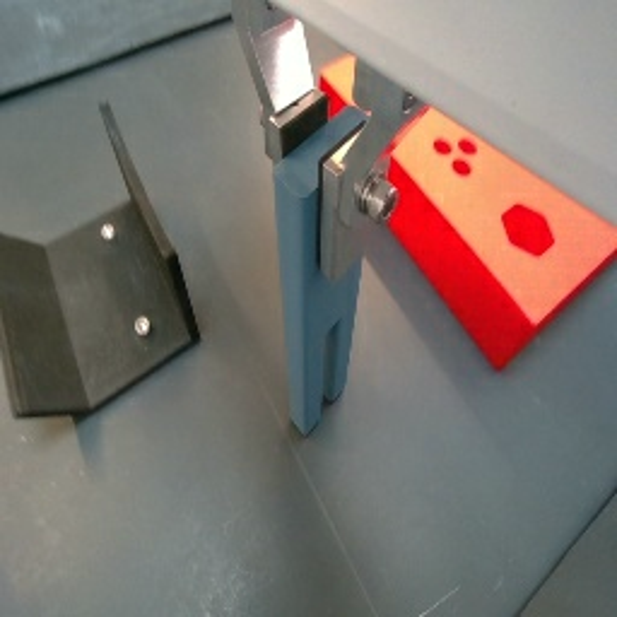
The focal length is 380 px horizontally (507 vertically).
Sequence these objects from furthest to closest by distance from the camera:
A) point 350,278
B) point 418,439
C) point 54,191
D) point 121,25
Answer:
1. point 121,25
2. point 54,191
3. point 418,439
4. point 350,278

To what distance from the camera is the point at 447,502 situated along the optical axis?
0.228 meters

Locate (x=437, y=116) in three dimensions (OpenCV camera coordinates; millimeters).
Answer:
(110, -116, 302)

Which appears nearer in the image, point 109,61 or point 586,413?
point 586,413

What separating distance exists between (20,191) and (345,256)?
1.036 feet

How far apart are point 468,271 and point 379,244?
0.252 feet

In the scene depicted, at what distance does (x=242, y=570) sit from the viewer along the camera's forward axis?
0.689 ft

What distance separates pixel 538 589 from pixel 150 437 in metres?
0.239

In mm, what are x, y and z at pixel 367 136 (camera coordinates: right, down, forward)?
(20, -39, 112)

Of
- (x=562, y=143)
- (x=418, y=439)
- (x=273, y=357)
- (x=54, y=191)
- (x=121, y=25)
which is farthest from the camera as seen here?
(x=121, y=25)

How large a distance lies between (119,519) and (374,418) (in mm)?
163

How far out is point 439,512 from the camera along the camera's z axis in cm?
22.6

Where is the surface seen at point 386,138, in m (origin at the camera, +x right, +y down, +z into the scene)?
(0.024, -0.037, 0.108)

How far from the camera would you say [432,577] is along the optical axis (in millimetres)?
212

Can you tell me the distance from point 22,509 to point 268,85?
0.230 metres

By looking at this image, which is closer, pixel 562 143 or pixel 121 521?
pixel 562 143

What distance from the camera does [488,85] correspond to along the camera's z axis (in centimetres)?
6.2

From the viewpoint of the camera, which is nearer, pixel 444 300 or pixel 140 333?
pixel 140 333

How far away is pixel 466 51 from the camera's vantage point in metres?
0.063

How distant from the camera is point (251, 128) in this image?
1.199 ft

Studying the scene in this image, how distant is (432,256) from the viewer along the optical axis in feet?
0.928

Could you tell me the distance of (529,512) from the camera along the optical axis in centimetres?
22.7

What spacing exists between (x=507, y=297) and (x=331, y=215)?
15.6cm
